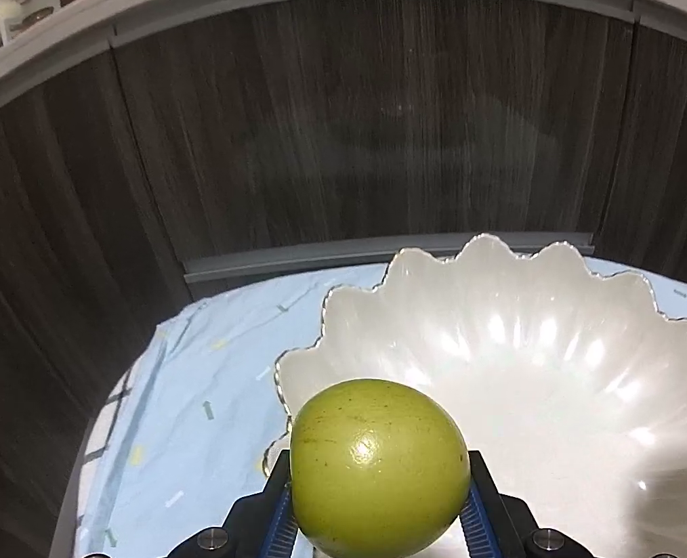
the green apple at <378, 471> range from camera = 7.8 cm
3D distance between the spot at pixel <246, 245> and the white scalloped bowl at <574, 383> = 41.9 cm
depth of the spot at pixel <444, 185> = 48.4 cm
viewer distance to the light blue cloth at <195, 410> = 27.7 cm
